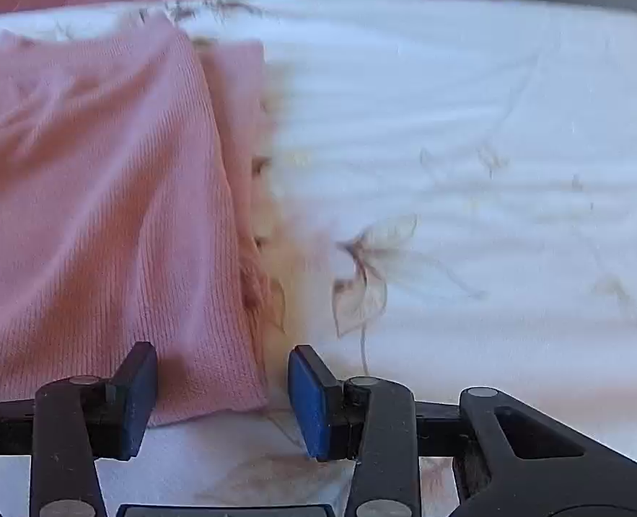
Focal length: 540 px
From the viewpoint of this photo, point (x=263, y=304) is 7.0 inches away.
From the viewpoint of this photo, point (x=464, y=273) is 7.7 inches away.
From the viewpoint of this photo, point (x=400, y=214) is 8.5 inches away.
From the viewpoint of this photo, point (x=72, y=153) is 8.5 inches away.
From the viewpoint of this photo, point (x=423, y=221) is 8.4 inches away.
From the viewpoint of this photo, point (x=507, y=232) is 8.4 inches away.
